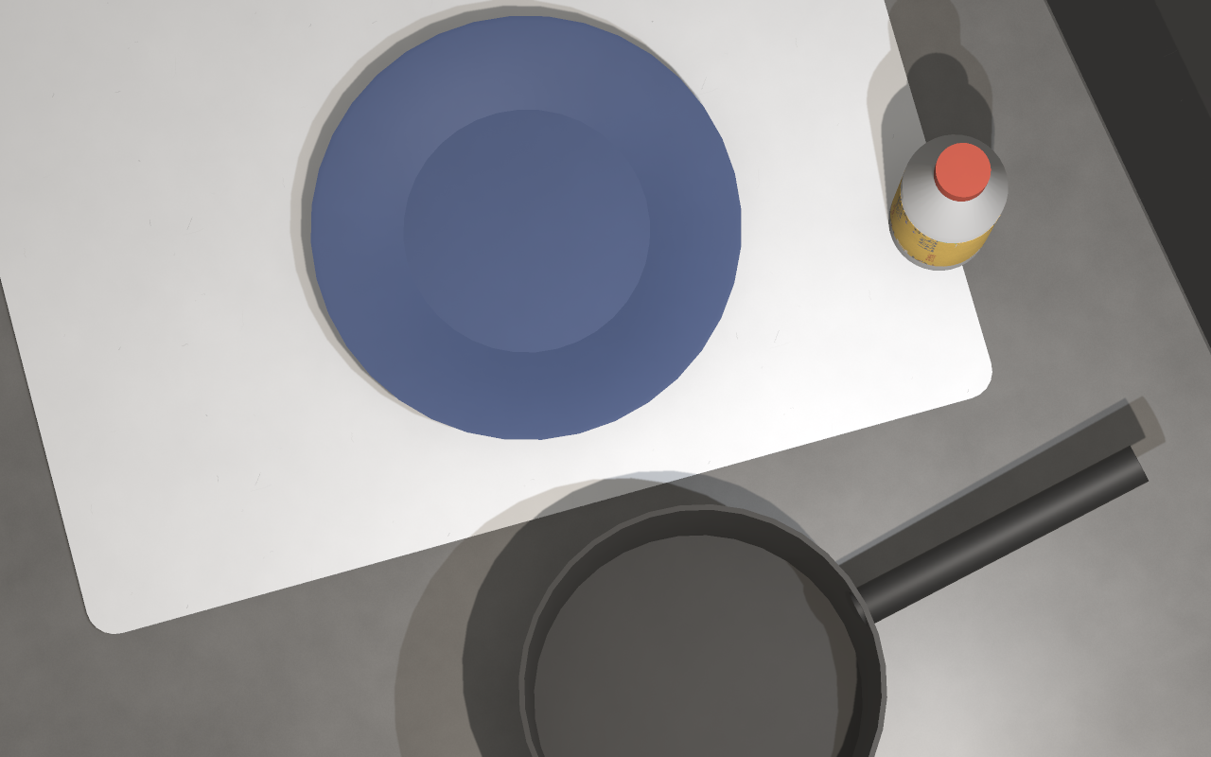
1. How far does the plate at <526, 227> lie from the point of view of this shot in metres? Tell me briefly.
2.16 meters or so.
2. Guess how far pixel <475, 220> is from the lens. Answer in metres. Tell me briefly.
The camera is 2.16 meters from pixel <475, 220>.
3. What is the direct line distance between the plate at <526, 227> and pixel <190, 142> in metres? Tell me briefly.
About 0.20 meters.
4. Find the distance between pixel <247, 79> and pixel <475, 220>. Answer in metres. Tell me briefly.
Just about 0.16 meters.
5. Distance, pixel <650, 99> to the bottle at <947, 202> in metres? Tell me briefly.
~0.22 meters
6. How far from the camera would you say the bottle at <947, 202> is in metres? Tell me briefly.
2.03 meters from the camera.
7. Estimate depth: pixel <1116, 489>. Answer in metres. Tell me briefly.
It's about 2.00 meters away.
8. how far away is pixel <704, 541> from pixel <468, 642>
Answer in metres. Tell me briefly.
I get 0.15 meters.
